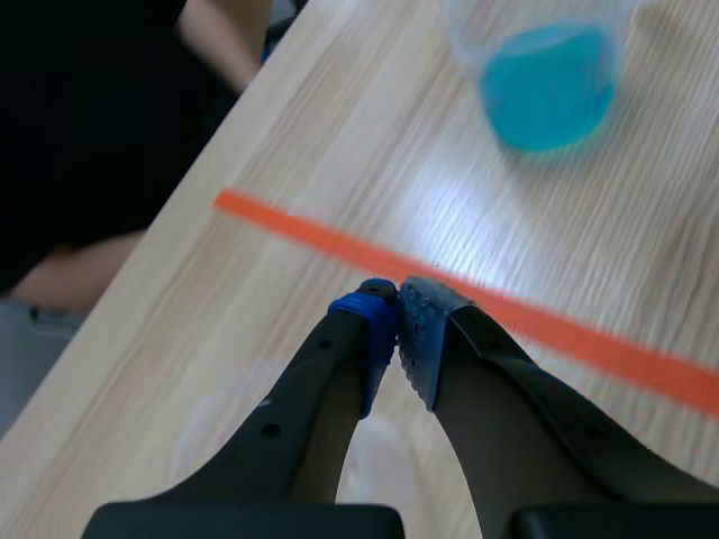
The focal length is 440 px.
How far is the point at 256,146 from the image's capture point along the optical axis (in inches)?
15.98

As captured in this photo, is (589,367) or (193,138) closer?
(589,367)

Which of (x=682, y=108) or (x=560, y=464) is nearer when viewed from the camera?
(x=560, y=464)

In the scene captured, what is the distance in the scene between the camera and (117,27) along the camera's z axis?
53.9 centimetres

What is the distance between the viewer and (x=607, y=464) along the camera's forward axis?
58mm

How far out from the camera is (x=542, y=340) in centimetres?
22.9

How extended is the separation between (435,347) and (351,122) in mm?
300

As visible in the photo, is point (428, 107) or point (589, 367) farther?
point (428, 107)

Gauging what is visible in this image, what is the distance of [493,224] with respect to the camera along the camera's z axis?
26.9cm

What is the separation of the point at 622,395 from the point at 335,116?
0.972 feet

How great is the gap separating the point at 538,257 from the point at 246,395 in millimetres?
204

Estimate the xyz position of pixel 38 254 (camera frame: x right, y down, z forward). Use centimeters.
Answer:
(-38.9, -3.0, 52.5)

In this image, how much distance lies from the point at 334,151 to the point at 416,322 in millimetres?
276

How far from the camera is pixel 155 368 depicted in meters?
0.342

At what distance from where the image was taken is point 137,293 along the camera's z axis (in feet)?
1.284

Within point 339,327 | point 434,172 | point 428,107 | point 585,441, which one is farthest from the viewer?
point 428,107

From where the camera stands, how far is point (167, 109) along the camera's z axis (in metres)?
0.567

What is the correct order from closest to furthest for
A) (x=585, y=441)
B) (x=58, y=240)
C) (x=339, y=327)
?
(x=585, y=441), (x=339, y=327), (x=58, y=240)

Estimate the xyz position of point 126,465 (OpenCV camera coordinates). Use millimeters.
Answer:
(-169, 134, 314)

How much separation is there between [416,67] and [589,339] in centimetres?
25.5

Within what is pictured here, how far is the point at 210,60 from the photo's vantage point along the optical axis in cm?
65.8

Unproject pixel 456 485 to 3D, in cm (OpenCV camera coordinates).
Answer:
(4.7, 10.3, 21.8)

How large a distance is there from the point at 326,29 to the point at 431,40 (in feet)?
0.423
